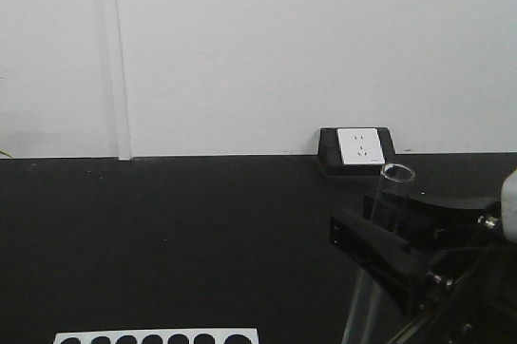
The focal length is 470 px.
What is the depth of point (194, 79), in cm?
98.2
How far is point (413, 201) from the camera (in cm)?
28.8
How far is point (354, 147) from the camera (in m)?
0.983
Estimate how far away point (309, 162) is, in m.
1.033
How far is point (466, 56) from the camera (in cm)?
96.7
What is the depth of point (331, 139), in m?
0.999
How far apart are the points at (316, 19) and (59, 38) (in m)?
0.517
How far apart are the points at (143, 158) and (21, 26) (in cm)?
37.0
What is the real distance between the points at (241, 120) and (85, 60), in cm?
35.2
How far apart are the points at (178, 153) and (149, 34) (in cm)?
27.3
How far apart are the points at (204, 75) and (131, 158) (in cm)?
25.2
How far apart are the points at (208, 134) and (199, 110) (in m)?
0.061
